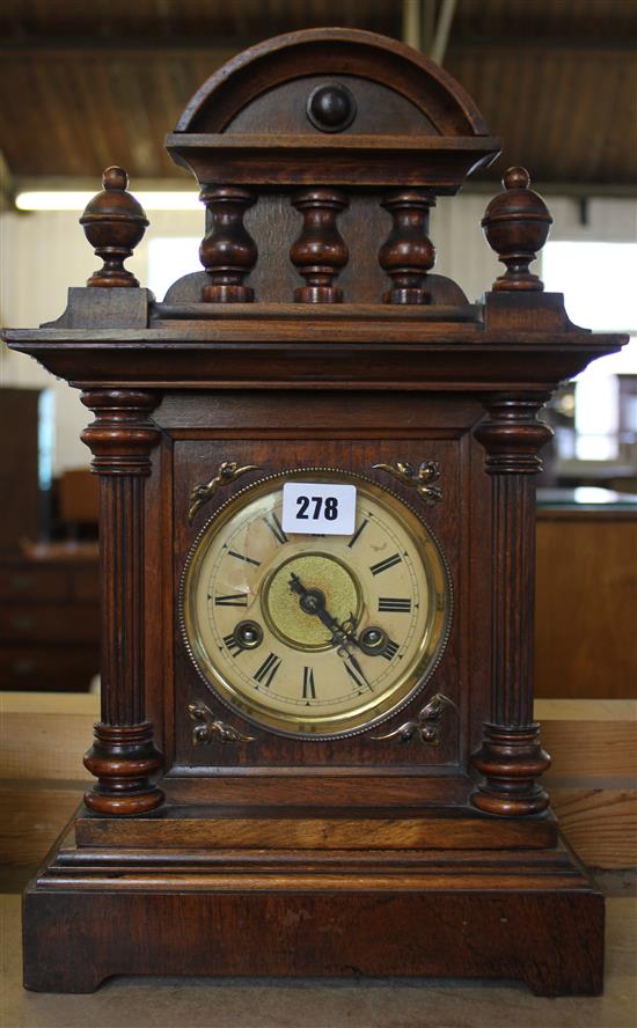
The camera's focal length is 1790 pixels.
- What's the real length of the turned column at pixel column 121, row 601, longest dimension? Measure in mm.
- 201mm.
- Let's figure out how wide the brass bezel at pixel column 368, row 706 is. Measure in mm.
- 131mm.
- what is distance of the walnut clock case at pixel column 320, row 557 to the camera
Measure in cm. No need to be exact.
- 86cm.
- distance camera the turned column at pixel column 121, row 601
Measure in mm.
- 848mm.
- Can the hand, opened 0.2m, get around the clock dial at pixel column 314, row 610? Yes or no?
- Yes.
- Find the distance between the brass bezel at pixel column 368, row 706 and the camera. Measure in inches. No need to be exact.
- 34in.
